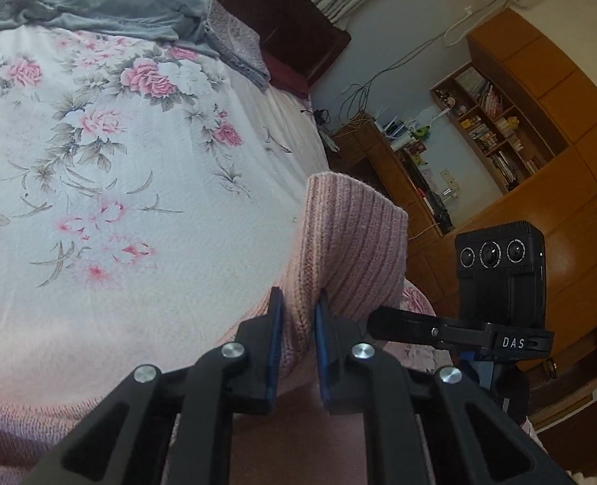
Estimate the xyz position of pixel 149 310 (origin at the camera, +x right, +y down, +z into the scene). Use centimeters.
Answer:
(-16.1, 7.5, 27.4)

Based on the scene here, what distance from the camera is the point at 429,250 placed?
181.0 centimetres

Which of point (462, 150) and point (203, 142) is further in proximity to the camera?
point (462, 150)

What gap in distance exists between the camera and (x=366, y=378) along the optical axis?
75 millimetres

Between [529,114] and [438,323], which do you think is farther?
[529,114]

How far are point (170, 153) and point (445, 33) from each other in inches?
89.80

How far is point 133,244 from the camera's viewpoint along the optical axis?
0.323 m

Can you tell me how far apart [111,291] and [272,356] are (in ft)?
0.847

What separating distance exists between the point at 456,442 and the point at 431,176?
268.4cm

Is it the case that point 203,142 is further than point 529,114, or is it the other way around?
point 529,114

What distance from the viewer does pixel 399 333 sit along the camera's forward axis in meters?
0.148

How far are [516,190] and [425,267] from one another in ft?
2.737

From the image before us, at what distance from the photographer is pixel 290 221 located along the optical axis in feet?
2.003

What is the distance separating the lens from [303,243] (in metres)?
0.119

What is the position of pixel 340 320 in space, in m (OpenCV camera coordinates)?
(0.015, 0.028, 0.100)

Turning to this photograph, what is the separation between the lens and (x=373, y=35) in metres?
1.482

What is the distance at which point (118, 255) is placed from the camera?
0.298m

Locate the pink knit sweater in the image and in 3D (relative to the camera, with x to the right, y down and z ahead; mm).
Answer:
(344, 239), at (20, -1, 126)
